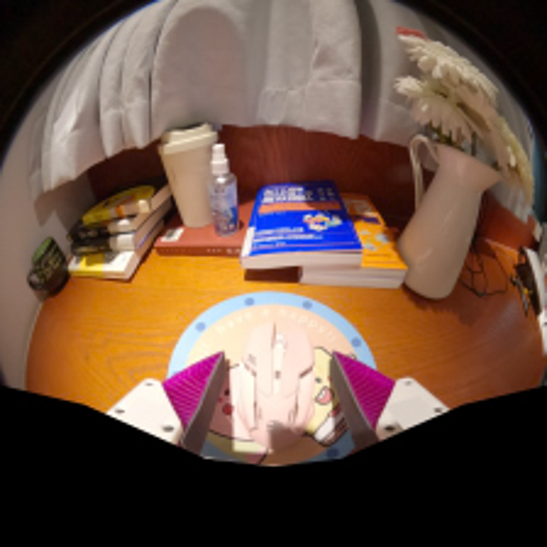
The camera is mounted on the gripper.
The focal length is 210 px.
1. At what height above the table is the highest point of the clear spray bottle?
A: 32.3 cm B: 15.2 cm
B
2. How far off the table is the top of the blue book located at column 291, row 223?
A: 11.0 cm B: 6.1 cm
B
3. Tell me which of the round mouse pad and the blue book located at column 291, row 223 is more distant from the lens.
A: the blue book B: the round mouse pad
A
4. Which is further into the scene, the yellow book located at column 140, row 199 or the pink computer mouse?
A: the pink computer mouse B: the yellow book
B
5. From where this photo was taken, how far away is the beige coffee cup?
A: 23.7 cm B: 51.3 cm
A
